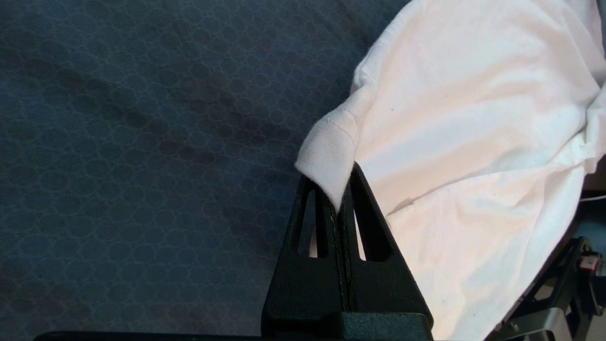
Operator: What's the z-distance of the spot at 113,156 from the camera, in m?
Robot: It's roughly 0.116 m from the lens.
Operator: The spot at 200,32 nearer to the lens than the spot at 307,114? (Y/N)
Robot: Y
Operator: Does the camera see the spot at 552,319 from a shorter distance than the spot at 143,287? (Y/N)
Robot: N
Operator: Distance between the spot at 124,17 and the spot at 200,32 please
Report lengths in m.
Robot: Roughly 0.030 m.
